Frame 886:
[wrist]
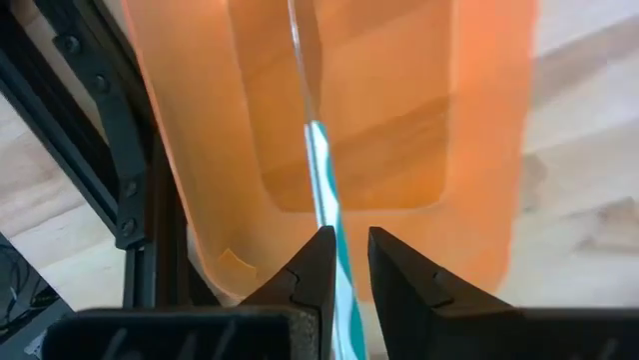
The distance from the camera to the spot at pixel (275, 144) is 192 mm.
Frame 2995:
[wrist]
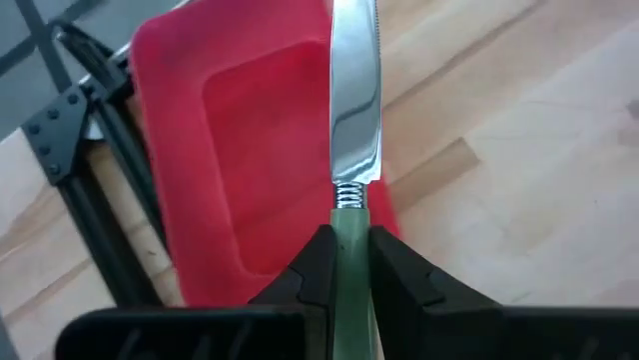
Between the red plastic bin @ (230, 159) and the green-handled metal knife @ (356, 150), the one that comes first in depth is the green-handled metal knife.
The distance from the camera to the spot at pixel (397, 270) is 73 mm.
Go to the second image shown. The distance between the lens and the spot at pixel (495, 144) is 227 mm.
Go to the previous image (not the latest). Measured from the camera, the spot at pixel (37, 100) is 181 mm away.
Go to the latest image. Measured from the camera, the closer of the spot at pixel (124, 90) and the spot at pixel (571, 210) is the spot at pixel (571, 210).
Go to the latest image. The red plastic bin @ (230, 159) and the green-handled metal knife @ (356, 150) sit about 172 mm from each other.
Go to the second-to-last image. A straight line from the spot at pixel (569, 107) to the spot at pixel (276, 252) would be 185 mm long.
